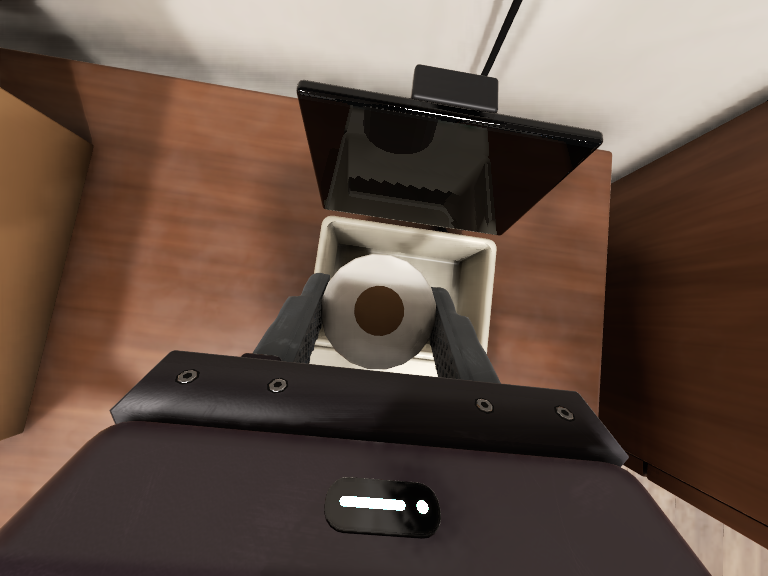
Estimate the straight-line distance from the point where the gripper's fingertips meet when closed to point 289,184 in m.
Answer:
0.20

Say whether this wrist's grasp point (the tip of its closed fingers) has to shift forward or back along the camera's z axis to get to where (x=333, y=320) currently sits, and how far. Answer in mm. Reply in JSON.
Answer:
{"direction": "back", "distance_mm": 29}

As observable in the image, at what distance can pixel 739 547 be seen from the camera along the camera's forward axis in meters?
1.05

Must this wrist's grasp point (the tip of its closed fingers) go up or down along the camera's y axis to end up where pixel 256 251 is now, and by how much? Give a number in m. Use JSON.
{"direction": "up", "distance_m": 0.041}

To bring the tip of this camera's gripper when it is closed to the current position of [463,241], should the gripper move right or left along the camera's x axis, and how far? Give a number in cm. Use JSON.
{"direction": "right", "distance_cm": 6.6}

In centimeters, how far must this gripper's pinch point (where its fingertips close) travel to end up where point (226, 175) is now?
23.8

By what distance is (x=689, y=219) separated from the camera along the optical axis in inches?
12.64

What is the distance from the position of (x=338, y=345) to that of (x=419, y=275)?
0.05 m

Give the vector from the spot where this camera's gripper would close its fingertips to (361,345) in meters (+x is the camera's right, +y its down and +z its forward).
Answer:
(-0.008, 0.023, -0.030)

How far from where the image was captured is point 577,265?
30.9cm

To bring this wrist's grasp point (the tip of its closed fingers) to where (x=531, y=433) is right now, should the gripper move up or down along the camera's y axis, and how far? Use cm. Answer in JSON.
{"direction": "down", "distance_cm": 2.9}

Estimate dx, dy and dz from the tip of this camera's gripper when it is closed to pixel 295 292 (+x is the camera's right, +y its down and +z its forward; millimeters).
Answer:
(-86, 0, 123)

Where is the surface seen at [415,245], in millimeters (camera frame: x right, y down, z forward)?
(28, -38, 255)

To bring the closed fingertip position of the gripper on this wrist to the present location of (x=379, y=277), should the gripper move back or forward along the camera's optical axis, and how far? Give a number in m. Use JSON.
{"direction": "back", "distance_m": 0.026}

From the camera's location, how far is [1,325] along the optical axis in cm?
23.3

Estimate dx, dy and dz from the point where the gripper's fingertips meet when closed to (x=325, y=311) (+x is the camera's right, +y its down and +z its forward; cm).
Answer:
(-2.5, 0.7, -2.9)

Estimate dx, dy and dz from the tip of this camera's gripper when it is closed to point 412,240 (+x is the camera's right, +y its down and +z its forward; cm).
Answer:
(2.7, -4.4, 7.6)

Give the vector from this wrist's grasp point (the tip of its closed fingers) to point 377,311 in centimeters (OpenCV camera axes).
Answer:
(0.0, 0.7, -2.8)

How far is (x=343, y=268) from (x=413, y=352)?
0.05 metres

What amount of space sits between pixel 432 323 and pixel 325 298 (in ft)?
0.17
